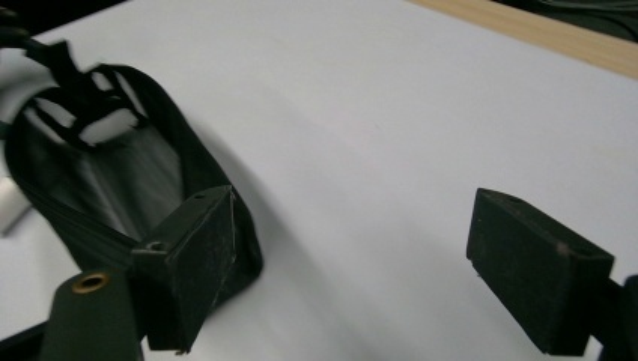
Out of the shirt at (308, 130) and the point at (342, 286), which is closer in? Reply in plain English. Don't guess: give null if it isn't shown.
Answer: null
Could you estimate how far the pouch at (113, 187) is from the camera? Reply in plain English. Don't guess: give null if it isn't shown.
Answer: I'd estimate 24.5 cm.
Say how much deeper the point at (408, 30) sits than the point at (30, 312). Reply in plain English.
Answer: Roughly 13.5 cm.
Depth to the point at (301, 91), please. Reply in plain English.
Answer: That's 29.2 cm.
